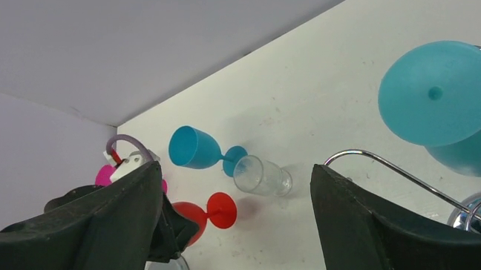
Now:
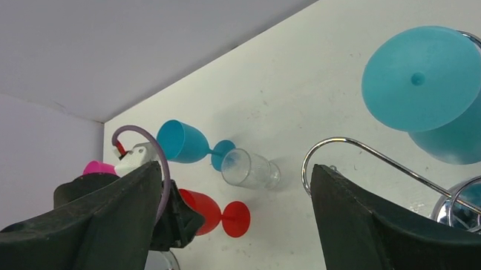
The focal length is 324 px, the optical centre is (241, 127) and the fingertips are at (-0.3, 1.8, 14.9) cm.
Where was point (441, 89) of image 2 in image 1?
[459, 104]
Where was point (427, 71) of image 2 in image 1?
[445, 85]
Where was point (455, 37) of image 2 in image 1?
[473, 52]
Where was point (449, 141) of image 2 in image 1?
[466, 154]
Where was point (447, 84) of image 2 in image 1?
[466, 100]
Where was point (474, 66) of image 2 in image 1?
out of view
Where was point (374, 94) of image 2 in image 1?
[390, 107]
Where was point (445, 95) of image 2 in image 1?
[463, 110]
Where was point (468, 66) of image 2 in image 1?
out of view
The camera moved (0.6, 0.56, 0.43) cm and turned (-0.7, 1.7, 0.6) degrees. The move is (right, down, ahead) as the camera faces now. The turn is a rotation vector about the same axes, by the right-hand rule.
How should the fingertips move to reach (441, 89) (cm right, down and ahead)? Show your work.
Match in image 1: (459, 104)
Lens distortion: small
With the camera's turn undone = (459, 104) rotated by (0.7, -1.7, -0.6) degrees = (445, 98)
Parallax in y = 98 - 89 = 9 px, too small to triangulate
Depth by eye ≈ 20.9 cm
Right of the camera ≈ 13.1 cm
Down from the camera ≈ -2.5 cm
Offset = (right, down, depth) - fingertips = (13.1, -2.5, 20.9) - (-0.3, 1.8, 14.9) = (13.4, -4.3, 6.0) cm
Is that point where the fingertips would close? no
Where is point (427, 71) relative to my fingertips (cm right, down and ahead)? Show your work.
Match in image 1: (445, 85)
Lens distortion: small
With the camera's turn undone = (445, 85) rotated by (0.7, -1.7, -0.6) degrees = (432, 80)
Parallax in y = 80 - 71 = 9 px, too small to triangulate
Depth by eye ≈ 21.8 cm
Right of the camera ≈ 12.7 cm
Down from the camera ≈ -3.9 cm
Offset = (right, down, depth) - fingertips = (12.7, -3.9, 21.8) - (-0.3, 1.8, 14.9) = (13.0, -5.7, 6.9) cm
Is that point where the fingertips would close? no
